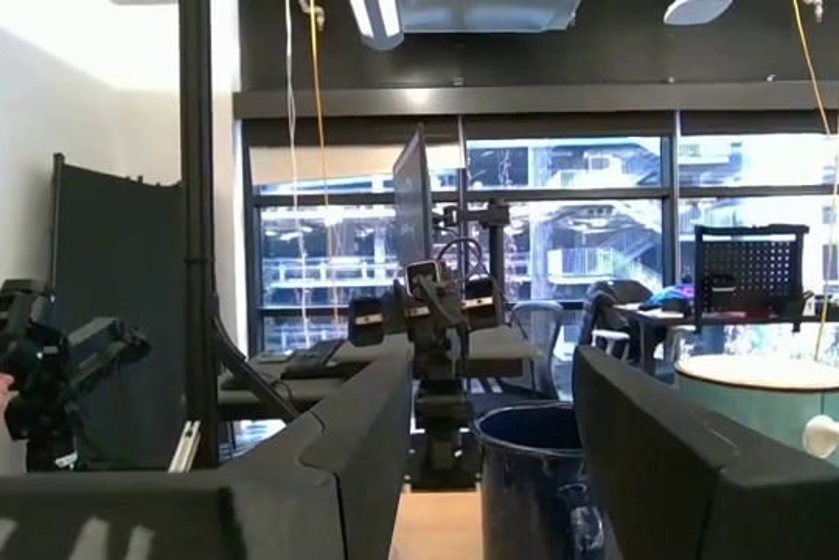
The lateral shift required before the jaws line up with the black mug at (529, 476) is 3.1 cm to the right.
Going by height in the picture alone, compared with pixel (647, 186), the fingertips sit lower.
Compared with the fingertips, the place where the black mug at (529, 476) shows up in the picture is lower.
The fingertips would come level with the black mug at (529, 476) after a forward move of 11.4 cm.
